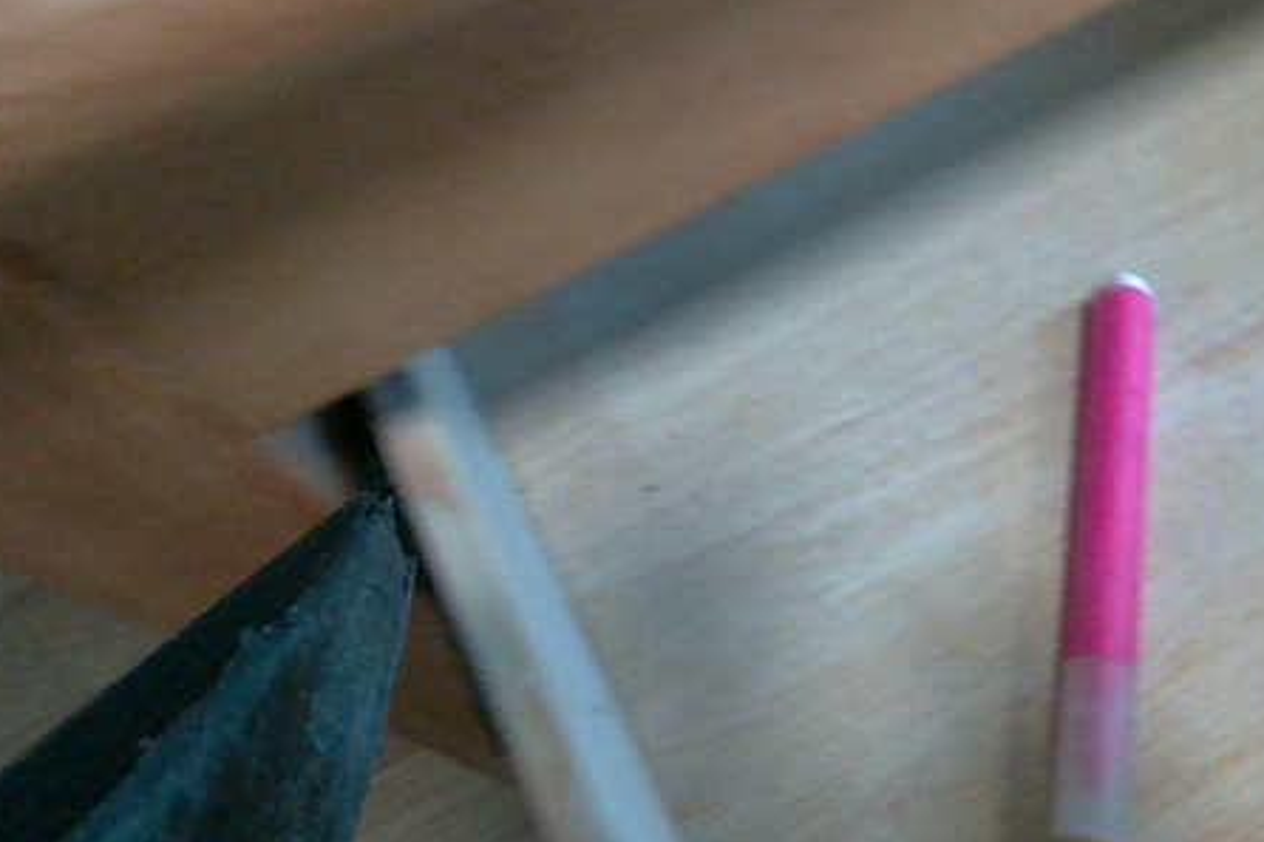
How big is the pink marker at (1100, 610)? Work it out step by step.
Actual span ≈ 12.9 cm
Opposite edges: (1089, 840), (1117, 279)
Span in pixels = √((1117 − 1089)² + (840 − 279)²) = 562 px
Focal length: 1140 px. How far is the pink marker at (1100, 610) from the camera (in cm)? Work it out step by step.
Distance from the camera = focal length × actual span / span in pixels = 1140 × 12.9 / 562 = 26.2 cm
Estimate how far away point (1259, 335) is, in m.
0.281
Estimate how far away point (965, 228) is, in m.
0.304
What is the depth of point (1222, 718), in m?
0.238
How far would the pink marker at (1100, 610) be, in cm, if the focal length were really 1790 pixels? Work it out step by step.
Distance from the camera = focal length × actual span / span in pixels = 1790 × 12.9 / 562 = 41.1 cm
